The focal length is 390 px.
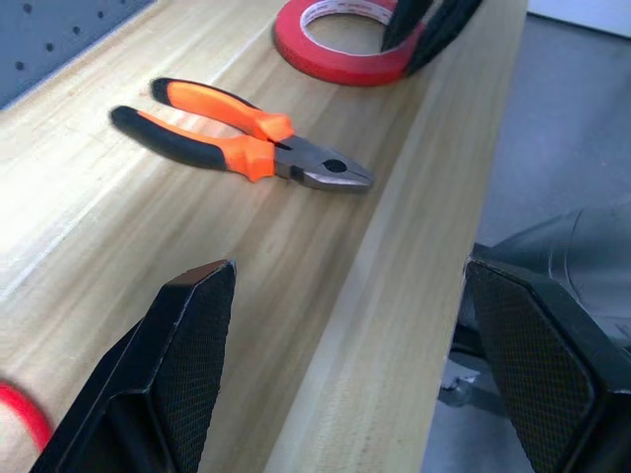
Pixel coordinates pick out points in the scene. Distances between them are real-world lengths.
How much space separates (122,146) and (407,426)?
0.710 ft

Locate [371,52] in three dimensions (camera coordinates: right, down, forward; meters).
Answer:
(0.043, -0.144, 0.298)

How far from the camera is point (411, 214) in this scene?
0.723 ft

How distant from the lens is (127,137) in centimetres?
23.6

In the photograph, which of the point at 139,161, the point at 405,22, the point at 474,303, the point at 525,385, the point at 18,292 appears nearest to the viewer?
the point at 525,385

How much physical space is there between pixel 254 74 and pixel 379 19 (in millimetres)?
124

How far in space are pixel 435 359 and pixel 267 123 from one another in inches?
5.99

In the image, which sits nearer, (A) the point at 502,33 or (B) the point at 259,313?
(B) the point at 259,313

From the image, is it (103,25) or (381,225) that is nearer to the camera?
(381,225)

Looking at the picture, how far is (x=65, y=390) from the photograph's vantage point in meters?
0.159

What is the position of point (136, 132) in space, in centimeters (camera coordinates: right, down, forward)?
(-10.4, -6.2, 22.6)

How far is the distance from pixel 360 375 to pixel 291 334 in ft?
0.118

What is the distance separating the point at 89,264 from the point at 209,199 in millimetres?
69

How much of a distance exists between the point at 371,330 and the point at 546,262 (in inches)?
8.87

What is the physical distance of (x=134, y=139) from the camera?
0.759ft

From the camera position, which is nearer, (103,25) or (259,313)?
(259,313)

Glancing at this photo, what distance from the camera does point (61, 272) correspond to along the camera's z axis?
18.7cm

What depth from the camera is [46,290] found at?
182mm

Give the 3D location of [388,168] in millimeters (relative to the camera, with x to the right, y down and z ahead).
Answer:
(45, -43, 239)

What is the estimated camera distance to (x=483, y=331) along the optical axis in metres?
0.096

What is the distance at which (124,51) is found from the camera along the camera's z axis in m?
0.282

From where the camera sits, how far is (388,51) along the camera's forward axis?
28.4 centimetres

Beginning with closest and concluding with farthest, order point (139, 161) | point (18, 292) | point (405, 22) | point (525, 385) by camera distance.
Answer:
point (525, 385) < point (18, 292) < point (139, 161) < point (405, 22)
